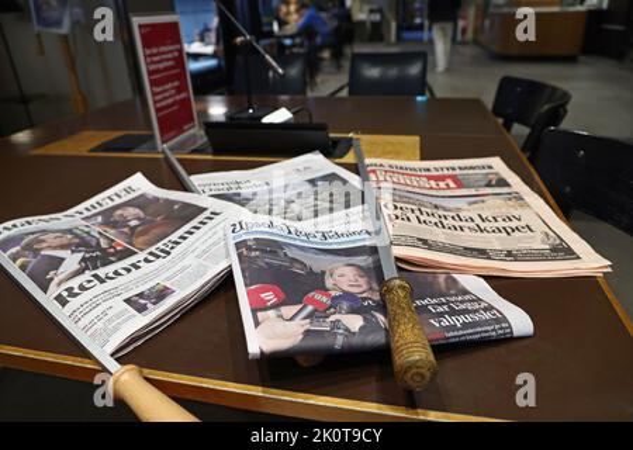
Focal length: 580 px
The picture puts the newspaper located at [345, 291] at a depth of 596 mm.
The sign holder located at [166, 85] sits 1178 mm from the camera.
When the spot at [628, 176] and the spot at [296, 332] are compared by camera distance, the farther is the spot at [628, 176].
